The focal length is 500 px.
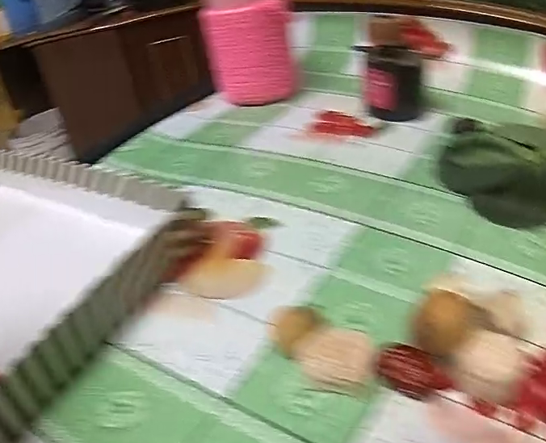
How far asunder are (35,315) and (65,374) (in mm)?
59

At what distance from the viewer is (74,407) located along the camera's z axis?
0.205 metres

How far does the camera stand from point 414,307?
0.237 metres

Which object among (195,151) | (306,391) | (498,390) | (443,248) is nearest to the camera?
(498,390)

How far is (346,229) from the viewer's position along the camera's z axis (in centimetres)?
29.6

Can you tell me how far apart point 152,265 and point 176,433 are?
0.312 feet

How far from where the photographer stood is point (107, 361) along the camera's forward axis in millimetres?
227

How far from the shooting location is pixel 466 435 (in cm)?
17.5

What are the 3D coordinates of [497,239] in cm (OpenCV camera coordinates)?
(13.3, 0.4, 27.7)

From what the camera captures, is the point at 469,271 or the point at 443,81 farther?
the point at 443,81

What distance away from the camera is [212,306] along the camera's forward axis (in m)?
0.252

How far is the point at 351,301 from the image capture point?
0.801 ft

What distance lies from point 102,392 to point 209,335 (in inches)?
2.30

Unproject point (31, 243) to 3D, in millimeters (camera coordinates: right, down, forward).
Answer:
(-162, 8, 311)

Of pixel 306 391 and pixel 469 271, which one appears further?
pixel 469 271

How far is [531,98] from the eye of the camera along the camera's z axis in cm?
44.9

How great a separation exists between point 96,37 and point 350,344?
4.768ft

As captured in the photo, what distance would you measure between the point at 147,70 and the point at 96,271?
4.261 feet

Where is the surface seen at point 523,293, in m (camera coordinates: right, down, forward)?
(0.133, 0.030, 0.239)

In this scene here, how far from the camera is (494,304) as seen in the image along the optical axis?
201mm

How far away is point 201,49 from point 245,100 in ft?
3.537

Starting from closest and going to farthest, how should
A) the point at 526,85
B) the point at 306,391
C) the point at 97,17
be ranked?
1. the point at 306,391
2. the point at 526,85
3. the point at 97,17

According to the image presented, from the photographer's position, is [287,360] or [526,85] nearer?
[287,360]
